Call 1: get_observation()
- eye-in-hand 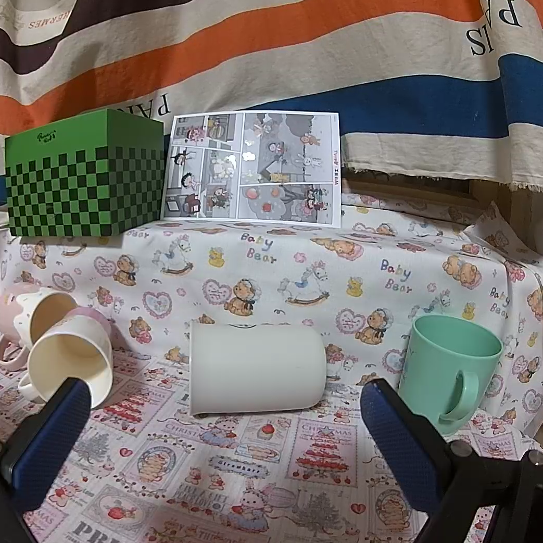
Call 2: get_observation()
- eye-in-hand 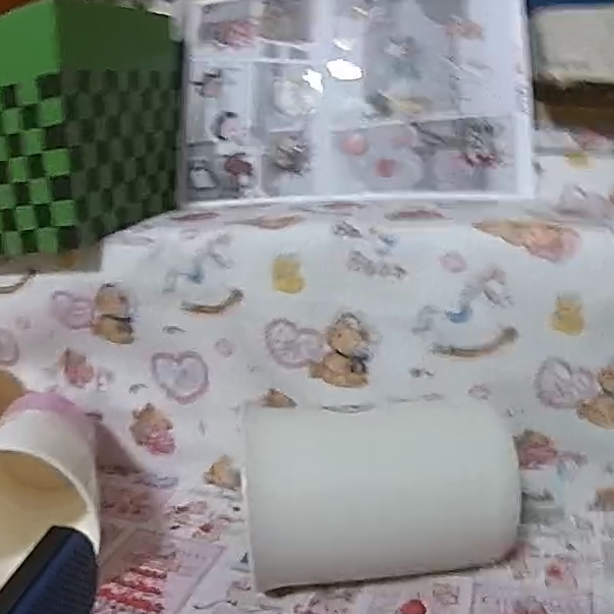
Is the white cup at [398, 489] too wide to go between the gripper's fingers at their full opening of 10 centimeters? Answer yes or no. no
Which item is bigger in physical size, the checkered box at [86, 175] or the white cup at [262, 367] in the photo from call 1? the checkered box
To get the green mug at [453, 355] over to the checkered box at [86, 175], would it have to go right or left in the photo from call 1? left
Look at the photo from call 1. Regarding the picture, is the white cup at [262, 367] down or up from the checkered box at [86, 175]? down
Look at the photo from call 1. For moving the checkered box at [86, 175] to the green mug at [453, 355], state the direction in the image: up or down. down
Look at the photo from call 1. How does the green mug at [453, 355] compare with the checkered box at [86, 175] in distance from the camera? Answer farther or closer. closer
